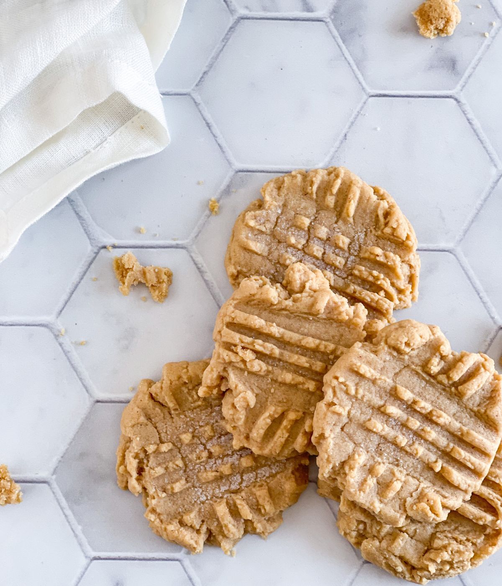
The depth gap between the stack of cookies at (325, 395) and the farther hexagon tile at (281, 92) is 5 cm.
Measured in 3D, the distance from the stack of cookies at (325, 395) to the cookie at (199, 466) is 5 cm.
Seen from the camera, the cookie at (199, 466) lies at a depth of 32 cm.
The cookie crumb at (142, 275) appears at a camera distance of 33 cm.
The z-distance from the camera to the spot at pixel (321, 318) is 30 cm.
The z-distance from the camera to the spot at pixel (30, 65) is 31 cm.
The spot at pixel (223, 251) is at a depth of 33 cm.
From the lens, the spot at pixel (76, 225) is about 33 cm away.
